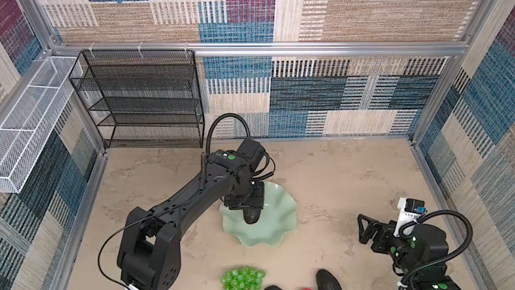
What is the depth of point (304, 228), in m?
0.990
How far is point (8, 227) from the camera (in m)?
0.785
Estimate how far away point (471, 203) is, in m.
0.982
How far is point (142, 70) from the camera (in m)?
1.044
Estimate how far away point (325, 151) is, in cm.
120.3
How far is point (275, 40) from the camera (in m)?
0.972
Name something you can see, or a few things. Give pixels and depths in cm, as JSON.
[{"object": "black wire shelf rack", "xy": [151, 98], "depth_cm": 112.3}]
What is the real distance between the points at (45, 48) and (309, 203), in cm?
90.0
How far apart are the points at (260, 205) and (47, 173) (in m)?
0.621
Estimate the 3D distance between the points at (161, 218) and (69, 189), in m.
0.674
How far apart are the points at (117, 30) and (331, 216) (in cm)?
83.4
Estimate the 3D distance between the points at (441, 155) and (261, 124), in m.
0.630
